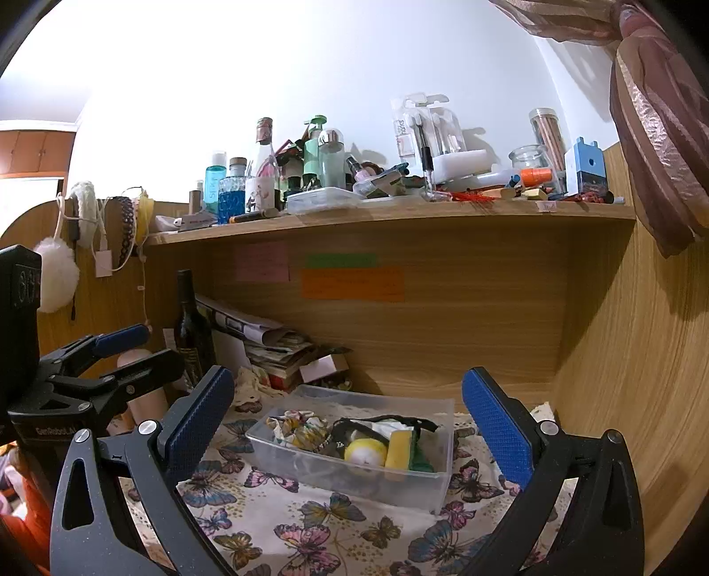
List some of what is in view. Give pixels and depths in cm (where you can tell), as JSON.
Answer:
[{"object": "white pompom", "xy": [56, 275]}, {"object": "ball", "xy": [366, 452], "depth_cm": 26.4}]

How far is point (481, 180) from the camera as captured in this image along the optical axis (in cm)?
27.7

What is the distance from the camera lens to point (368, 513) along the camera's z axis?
242 mm

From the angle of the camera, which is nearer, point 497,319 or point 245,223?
point 245,223

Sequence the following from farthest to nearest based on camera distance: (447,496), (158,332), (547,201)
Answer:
1. (158,332)
2. (447,496)
3. (547,201)

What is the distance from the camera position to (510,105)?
37.0 cm

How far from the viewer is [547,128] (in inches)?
11.54

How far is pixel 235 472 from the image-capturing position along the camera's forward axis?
0.304 metres

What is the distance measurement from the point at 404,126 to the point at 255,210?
287mm

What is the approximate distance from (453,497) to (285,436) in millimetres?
226

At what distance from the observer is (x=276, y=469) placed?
11.82 inches

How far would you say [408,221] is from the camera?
0.981 ft

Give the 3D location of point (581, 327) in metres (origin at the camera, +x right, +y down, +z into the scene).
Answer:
(0.378, 0.055, 0.319)

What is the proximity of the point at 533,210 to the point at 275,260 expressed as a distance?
492 millimetres

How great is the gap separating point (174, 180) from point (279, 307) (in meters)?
0.554

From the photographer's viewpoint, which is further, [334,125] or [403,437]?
[334,125]

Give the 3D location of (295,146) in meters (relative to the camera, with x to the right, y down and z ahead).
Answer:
(-0.095, -0.266, 0.438)

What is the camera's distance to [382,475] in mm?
245
